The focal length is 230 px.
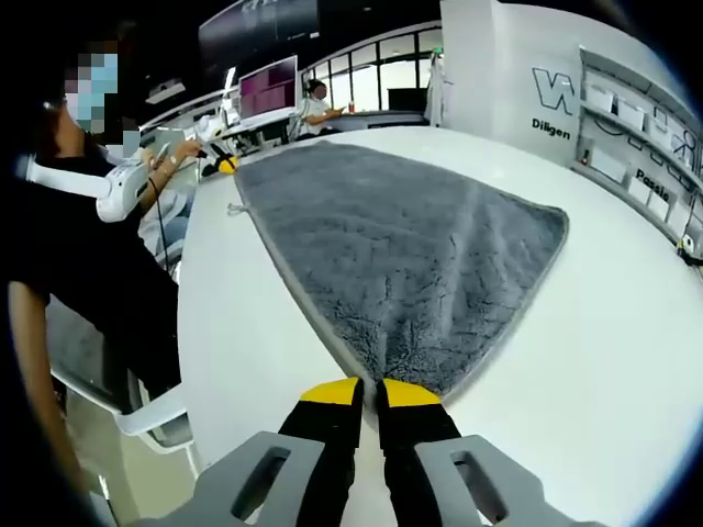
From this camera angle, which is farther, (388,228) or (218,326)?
(388,228)

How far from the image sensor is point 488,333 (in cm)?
13.1

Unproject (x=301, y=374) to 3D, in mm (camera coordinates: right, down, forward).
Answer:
(-37, 61, 125)

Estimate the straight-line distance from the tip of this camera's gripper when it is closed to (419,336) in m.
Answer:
0.028

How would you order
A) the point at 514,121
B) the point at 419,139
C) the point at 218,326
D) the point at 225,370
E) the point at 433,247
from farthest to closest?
the point at 514,121
the point at 419,139
the point at 433,247
the point at 218,326
the point at 225,370

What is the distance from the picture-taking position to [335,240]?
0.707ft

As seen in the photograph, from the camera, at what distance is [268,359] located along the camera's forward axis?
0.133m

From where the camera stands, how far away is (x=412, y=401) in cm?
8.2

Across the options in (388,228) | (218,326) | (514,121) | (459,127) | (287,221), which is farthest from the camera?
(459,127)

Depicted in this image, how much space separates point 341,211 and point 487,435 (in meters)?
0.250

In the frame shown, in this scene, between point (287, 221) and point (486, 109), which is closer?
point (287, 221)

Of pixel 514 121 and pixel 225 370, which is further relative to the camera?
pixel 514 121

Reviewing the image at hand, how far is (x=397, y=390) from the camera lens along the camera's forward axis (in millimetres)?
91

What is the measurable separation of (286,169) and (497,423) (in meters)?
0.527

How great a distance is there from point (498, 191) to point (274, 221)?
0.328 metres

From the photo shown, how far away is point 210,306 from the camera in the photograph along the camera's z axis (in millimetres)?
169

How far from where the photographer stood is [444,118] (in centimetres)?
224.7

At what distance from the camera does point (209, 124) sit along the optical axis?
43.1cm

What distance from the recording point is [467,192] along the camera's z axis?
289mm

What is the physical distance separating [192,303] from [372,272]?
0.557ft

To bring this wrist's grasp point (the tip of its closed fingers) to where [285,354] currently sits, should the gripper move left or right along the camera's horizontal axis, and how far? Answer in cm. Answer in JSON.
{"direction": "left", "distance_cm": 6.2}

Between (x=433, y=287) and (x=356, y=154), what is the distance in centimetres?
43.7

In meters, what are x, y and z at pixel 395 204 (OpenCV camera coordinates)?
(0.038, -0.081, 0.265)

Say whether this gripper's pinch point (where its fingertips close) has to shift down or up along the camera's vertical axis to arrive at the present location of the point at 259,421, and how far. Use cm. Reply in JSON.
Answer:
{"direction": "down", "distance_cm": 2.8}

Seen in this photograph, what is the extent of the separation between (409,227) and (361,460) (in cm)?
19.9

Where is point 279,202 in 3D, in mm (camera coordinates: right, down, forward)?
(-122, -101, 308)

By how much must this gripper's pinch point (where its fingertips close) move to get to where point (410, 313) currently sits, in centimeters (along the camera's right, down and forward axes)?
(1.8, -2.9, 1.8)
